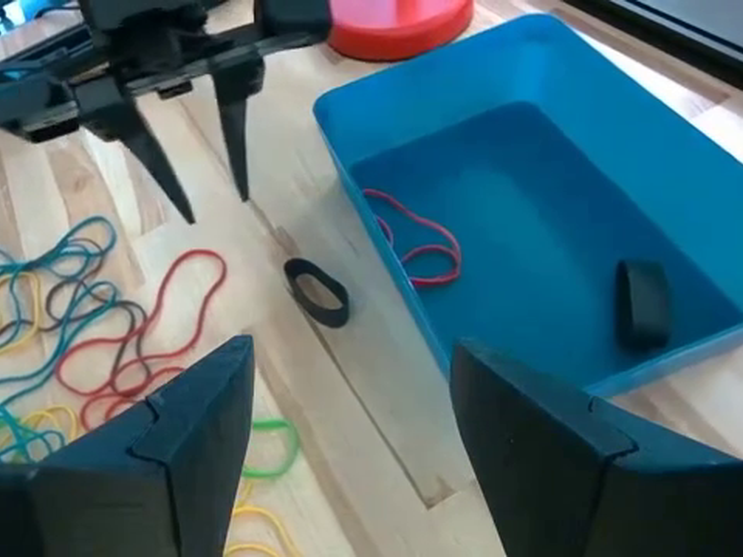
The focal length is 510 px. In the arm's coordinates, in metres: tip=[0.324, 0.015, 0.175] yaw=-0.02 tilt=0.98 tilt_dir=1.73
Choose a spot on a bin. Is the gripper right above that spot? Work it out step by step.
Bin: at (688, 184)
Spot straight below the gripper: (427, 509)
Gap right in the picture ~ 0.171 m
Gap up in the picture ~ 0.161 m
Picture right, in the arm's axes = (cos(yaw), sin(yaw)) = (cos(-0.02), sin(-0.02)) = (1.000, -0.020)
Picture up, in the arm's axes = (-sin(yaw), cos(yaw)) = (0.020, 1.000)
Move = gap right * picture right + gap up * picture up = 0.171 * (1.000, -0.020) + 0.161 * (0.020, 1.000) = (0.174, 0.158) m
New position = tip + move = (0.324, 0.015) + (0.174, 0.158) = (0.498, 0.173) m
Distance to move = sqrt(0.174**2 + 0.158**2) = 0.235 m
Lined up (within 0.02 m)? 0.235 >= 0.02, so no
